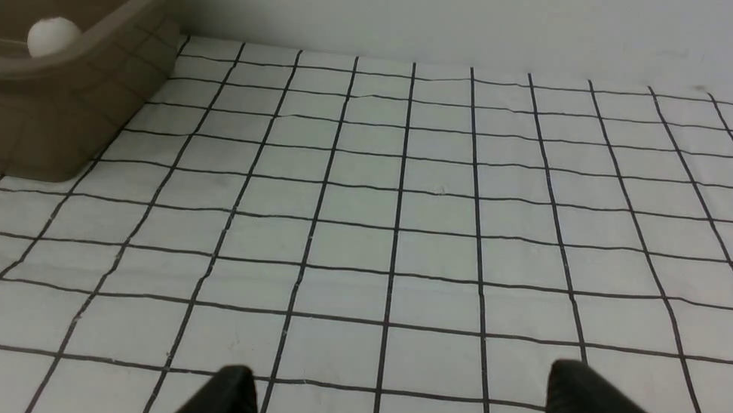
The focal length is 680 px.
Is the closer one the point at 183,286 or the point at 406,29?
the point at 183,286

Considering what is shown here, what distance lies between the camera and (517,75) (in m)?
0.57

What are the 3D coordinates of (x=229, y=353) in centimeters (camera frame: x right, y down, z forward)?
(-6.3, 6.8, 31.6)

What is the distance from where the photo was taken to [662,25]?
54.0 cm

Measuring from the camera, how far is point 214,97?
1.704ft

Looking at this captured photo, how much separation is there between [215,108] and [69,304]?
0.687 ft

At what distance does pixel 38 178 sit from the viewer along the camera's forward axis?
42.0 centimetres

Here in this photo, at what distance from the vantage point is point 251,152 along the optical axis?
0.46m

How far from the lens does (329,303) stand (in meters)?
0.35

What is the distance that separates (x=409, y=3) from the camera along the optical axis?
56.0 cm

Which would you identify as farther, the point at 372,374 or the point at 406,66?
the point at 406,66

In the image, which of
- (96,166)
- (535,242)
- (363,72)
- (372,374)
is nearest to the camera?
(372,374)

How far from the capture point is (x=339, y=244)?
0.39 meters

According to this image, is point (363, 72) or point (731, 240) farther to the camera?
point (363, 72)

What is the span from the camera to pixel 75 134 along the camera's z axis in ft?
1.33

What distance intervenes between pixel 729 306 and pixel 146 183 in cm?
34.0

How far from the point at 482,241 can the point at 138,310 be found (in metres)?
0.19

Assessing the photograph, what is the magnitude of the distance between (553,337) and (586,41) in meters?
0.31

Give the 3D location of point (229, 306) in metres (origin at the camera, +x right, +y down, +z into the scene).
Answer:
(-0.068, 0.050, 0.340)

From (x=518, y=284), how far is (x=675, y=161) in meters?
0.19

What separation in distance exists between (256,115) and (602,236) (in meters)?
0.26

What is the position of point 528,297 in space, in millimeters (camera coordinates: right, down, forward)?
(85, 48, 356)

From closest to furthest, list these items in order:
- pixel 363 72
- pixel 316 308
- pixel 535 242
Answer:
pixel 316 308
pixel 535 242
pixel 363 72
